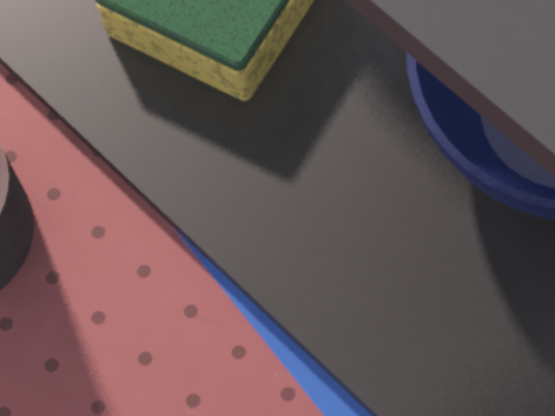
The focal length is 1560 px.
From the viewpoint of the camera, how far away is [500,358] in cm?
51.9

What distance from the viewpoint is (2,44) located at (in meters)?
0.581

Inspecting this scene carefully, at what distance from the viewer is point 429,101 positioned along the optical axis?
1.723 ft

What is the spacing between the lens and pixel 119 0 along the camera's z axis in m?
0.551

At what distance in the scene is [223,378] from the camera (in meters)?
0.531

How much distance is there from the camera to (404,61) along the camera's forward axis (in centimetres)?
56.6

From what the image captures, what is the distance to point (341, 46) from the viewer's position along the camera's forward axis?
570mm

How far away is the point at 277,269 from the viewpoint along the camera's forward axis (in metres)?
0.537

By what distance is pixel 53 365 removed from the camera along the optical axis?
0.537 meters
